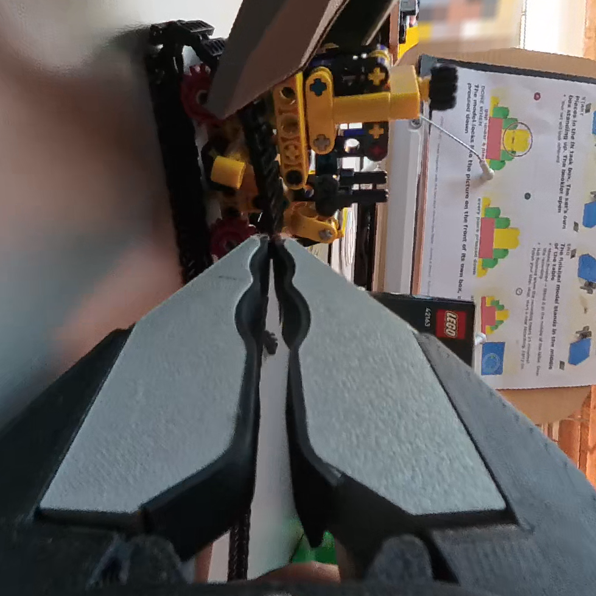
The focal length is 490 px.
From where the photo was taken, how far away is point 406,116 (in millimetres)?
143

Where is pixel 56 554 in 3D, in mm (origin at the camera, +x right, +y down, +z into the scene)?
(-30, 31, 59)

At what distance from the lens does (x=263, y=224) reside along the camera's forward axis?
6.01 inches

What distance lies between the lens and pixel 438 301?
357 millimetres

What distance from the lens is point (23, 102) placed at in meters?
0.087

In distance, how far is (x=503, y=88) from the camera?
43.2 centimetres

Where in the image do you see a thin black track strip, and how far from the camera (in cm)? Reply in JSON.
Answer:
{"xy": [268, 170], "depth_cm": 14.3}

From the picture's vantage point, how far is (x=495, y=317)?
462 millimetres

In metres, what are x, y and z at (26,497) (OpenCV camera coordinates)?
(-0.037, 0.027, 0.065)

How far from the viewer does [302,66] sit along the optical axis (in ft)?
0.404

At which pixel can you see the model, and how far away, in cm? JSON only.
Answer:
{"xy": [296, 139], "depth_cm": 14.1}

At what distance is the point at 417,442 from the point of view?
76mm
